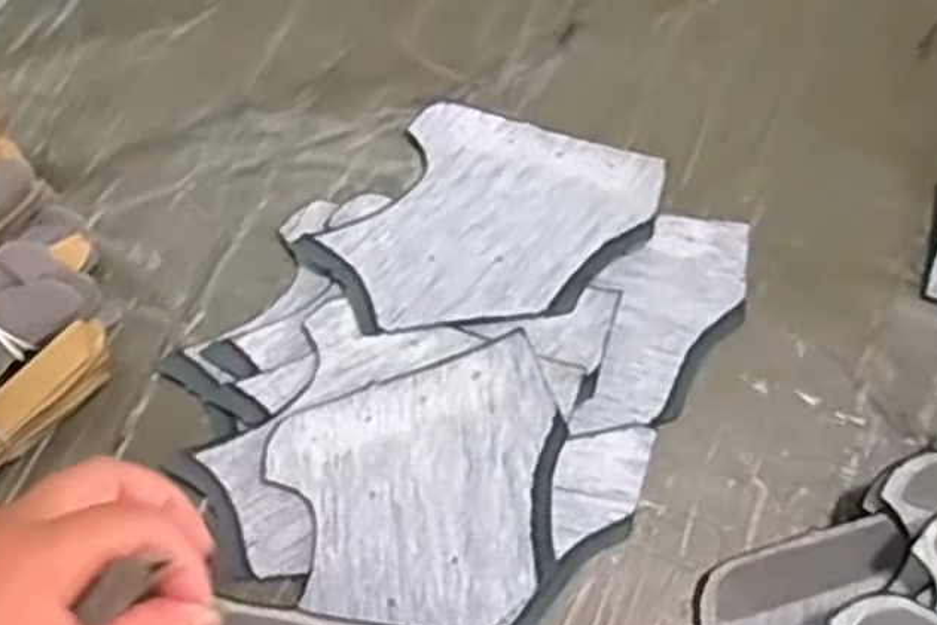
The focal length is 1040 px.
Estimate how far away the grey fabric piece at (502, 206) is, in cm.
41.4
